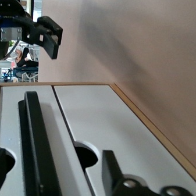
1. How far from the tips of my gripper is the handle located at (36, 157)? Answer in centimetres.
1.6 cm.
